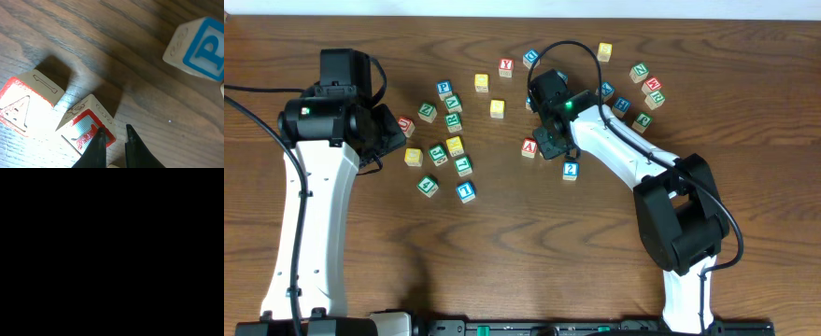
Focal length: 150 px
Operator: Is the red-faced block at column 85, row 127 less than 0.04 m out from the lens?
Robot: No
Operator: Would you say pixel column 71, row 78 sits under 0.05 m away from the camera?
Robot: No
Operator: Give the depth of pixel column 103, row 148 relative to the camera. (Unit: meters) Round it. Digits only.
Robot: 0.08
Operator: Pixel column 121, row 135 vs pixel column 71, row 143: is the first one farther from the camera?
Robot: Yes
Operator: What's the camera's distance to pixel column 43, row 150, in meters? Round it. Digits only.
Robot: 0.13
Operator: Estimate how far from the lens pixel column 169, row 6 is. (Unit: meters) Round it. Digits only.
Robot: 0.11
Operator: In this picture, how far from the camera is pixel column 49, row 77, in meters? Round it. Digits only.
Robot: 0.12
Operator: If you measured straight from the red-faced block at column 85, row 127 to pixel column 71, row 78 with a ruler, what would you get, in meters? Round it. Digits only.
Robot: 0.04
